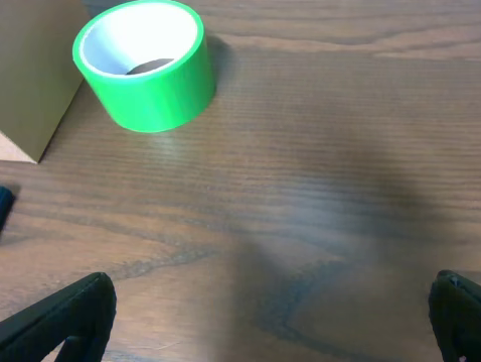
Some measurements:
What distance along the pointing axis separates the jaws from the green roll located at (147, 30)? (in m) About 0.210 m
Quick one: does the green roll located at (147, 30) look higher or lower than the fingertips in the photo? Higher
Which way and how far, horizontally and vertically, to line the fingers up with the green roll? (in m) Left 0.098 m / up 0.071 m
